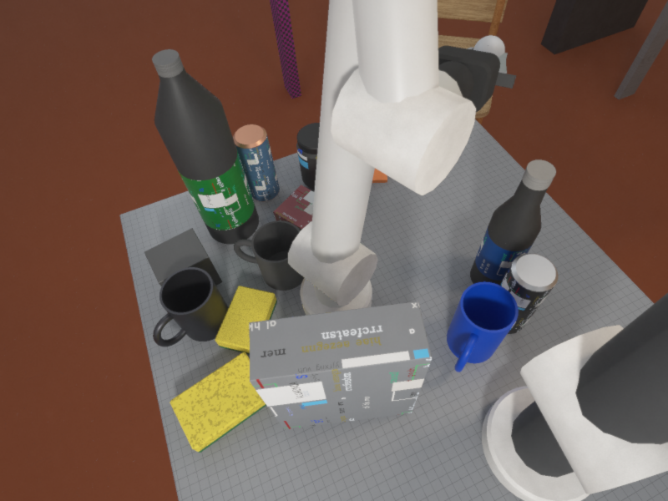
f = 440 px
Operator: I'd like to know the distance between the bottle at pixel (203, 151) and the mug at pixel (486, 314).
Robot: 17.1in
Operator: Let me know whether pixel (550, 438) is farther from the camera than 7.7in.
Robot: Yes
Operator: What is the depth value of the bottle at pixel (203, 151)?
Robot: 22.0in
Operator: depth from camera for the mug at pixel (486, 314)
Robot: 23.6in
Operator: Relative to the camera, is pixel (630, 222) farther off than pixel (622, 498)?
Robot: Yes
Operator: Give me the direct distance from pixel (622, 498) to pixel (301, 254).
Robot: 18.3in
